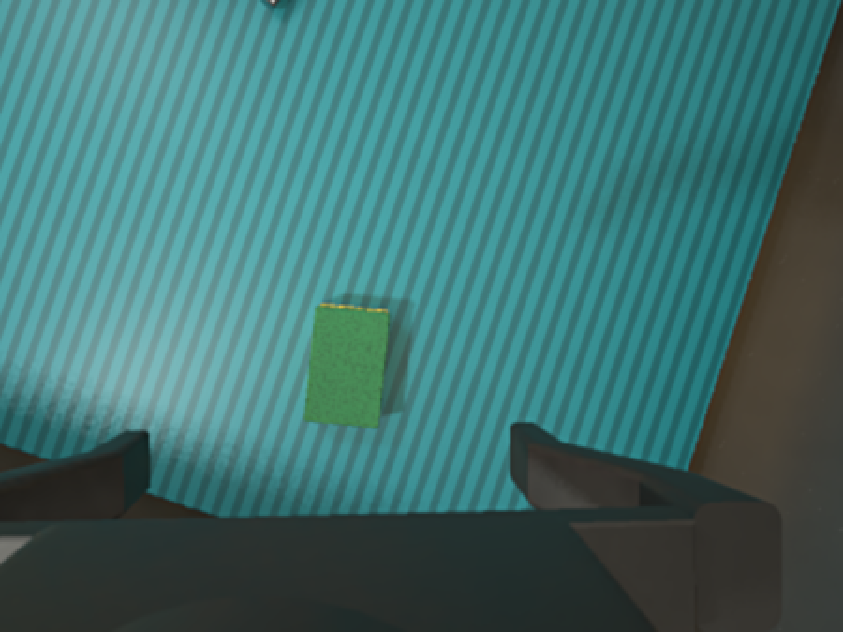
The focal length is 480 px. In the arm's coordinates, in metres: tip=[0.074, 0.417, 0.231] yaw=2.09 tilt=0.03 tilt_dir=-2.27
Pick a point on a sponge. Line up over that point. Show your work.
Sponge: pixel (347, 366)
Where the gripper would land: (353, 348)
Error right in the image ≈ -0.006 m
Error up in the image ≈ -0.014 m
Image right, in the arm's axes = (cos(yaw), sin(yaw)) = (cos(2.09), sin(2.09)) = (-0.496, 0.868)
Image up, in the arm's axes = (-sin(yaw), cos(yaw)) = (-0.868, -0.496)
Move = error right · image right + error up · image up = -0.006 · (-0.496, 0.868) + (-0.014) · (-0.868, -0.496) = (0.015, 0.002) m
Goal = tip + move = (0.074, 0.417) + (0.015, 0.002) = (0.089, 0.419) m
Distance to move = √(0.015² + 0.002²) = 0.015 m
Lined up before moving (within 0.02 m)? 0.015 < 0.02, so yes
